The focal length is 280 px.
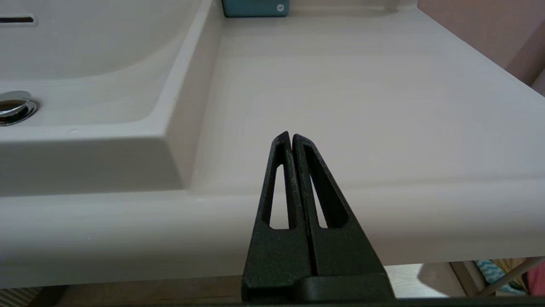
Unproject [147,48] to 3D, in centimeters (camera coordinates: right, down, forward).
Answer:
(-18.7, -15.6, 40.2)

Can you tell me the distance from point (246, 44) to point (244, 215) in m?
0.27

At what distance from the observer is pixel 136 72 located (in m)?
0.40

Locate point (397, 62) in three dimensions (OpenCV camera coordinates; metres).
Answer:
(0.151, -0.113, 0.335)

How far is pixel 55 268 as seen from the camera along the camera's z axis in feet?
0.62

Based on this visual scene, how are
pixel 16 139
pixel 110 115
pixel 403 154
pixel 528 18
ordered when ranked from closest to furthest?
1. pixel 16 139
2. pixel 403 154
3. pixel 110 115
4. pixel 528 18

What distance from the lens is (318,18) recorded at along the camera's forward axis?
1.416 feet

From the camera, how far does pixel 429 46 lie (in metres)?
0.36

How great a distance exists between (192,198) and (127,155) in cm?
5.0

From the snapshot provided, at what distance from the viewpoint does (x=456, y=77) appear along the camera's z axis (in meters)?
0.31

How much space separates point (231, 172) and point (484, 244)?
199 millimetres

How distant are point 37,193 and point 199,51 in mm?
186

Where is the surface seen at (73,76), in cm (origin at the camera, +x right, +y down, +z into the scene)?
(-30.8, -11.9, 41.5)

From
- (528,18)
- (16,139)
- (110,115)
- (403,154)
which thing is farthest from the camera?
(528,18)

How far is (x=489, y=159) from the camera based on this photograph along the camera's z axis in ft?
0.74

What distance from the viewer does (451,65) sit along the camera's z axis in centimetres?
32.9

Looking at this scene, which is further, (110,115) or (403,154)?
(110,115)

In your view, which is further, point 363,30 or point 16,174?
point 363,30

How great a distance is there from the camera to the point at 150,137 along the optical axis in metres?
0.17

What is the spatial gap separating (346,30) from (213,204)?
33.9cm

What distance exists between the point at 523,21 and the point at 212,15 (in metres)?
0.59

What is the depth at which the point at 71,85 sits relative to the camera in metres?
0.41

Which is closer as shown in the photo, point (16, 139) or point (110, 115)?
point (16, 139)
